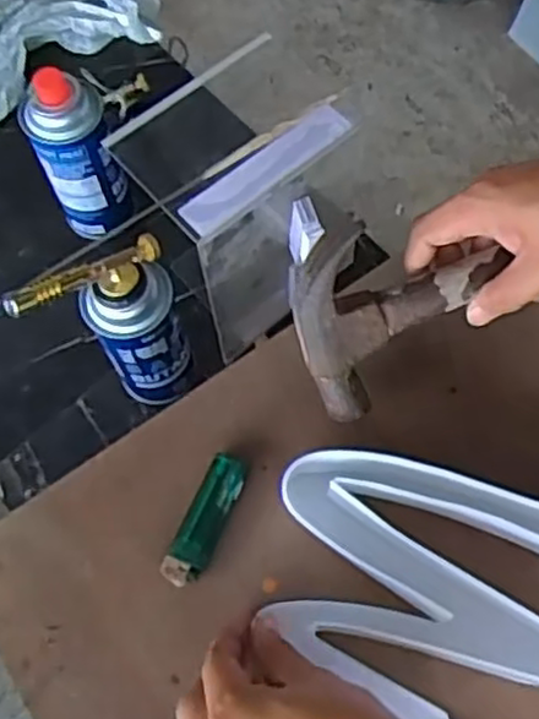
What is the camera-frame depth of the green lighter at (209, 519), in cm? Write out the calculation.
Opposite edges: (238, 456), (174, 586)
True span across the view ~ 8.9 cm
Span in the image = sqrt((238 - 174)**2 + (586 - 456)**2) = 145 px
Focal length ~ 830 px
Distance from the camera = focal length * true span / span in the image = 830 * 8.9 / 145 = 50.9 cm
